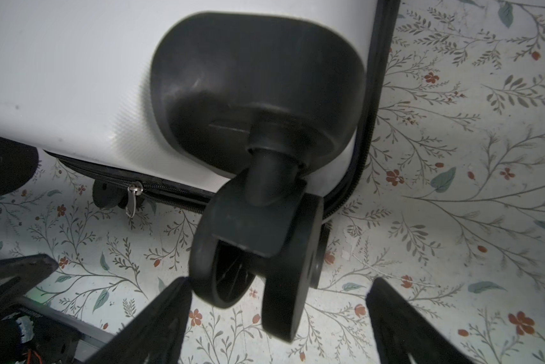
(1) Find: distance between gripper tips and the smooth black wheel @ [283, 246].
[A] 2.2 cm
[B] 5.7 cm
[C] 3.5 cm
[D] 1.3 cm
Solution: [C] 3.5 cm
